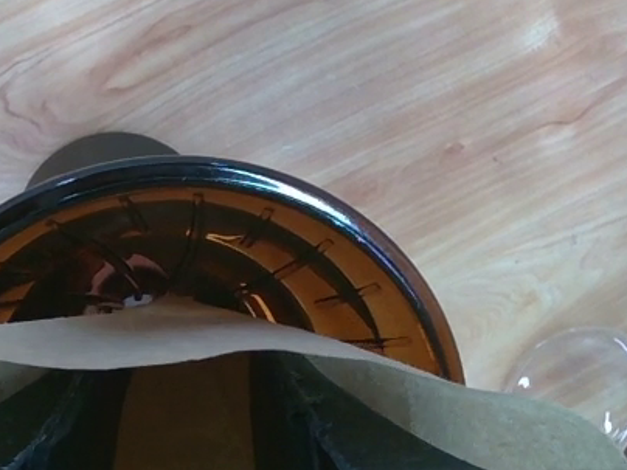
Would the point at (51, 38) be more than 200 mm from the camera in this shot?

yes

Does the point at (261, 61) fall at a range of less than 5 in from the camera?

no

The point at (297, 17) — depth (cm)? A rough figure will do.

31 cm

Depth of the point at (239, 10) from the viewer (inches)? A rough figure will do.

12 in

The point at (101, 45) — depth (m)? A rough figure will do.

0.28 m

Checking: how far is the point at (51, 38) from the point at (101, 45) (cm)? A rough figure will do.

2 cm

